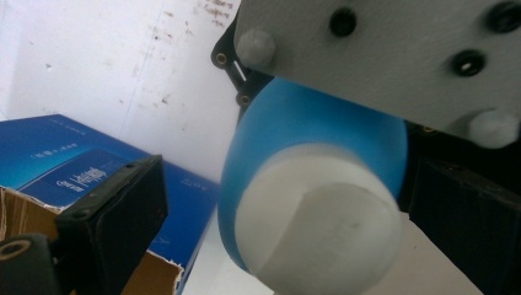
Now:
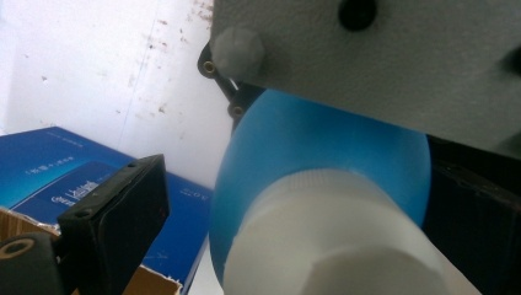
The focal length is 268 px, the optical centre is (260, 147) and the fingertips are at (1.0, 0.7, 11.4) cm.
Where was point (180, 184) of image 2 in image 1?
[180, 175]
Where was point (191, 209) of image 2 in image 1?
[192, 198]
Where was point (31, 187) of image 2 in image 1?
[36, 171]
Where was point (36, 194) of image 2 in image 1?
[41, 178]
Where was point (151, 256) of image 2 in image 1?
[154, 240]
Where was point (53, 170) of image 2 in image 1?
[57, 155]
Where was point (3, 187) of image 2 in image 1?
[8, 169]
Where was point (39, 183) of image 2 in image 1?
[44, 168]
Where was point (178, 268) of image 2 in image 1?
[180, 253]
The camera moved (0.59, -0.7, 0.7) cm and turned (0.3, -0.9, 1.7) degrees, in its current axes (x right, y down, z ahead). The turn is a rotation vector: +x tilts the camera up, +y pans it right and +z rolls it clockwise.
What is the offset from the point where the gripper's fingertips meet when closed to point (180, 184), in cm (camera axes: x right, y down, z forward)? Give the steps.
Match in image 1: (180, 175)
Lens distortion: small
With the camera's turn undone = (180, 175) rotated by (-0.3, 0.9, -1.7) degrees = (185, 179)
Disparity in x = 185 - 180 = 5 px, too small to triangulate
Depth: about 33.8 cm
Right of the camera: about -10.3 cm
Down from the camera: about 4.7 cm
From the fingertips = (right, down, depth) - fingertips = (-10.3, 4.7, 33.8) - (1.0, 0.7, 11.4) = (-11.3, 4.0, 22.4) cm
Between the fingers? no
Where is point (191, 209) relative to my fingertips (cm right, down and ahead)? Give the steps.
Match in image 1: (192, 198)
Lens distortion: small
With the camera's turn undone = (192, 198) rotated by (-0.3, 0.9, -1.7) degrees = (198, 201)
Disparity in y = 201 - 209 = -8 px, too small to triangulate
Depth: about 29.9 cm
Right of the camera = (x - centre x) * depth / focal length = (191 - 260) * 29.9 / 268 = -7.7 cm
Down from the camera = (y - centre y) * depth / focal length = (209 - 147) * 29.9 / 268 = 6.9 cm
From the fingertips = (right, down, depth) - fingertips = (-7.7, 6.9, 29.9) - (1.0, 0.7, 11.4) = (-8.7, 6.2, 18.5) cm
Between the fingers? no
